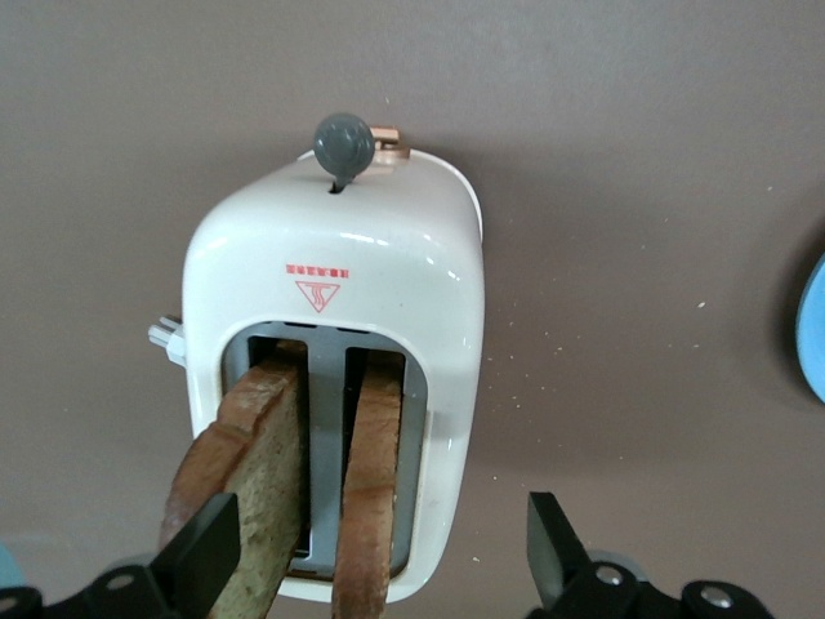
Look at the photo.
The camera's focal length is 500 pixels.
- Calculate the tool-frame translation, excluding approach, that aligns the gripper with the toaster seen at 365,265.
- 0.9 cm to the left, 7.9 cm up.
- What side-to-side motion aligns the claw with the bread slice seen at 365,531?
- 0.7 cm to the left.
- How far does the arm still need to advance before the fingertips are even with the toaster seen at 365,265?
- Around 2.9 cm.
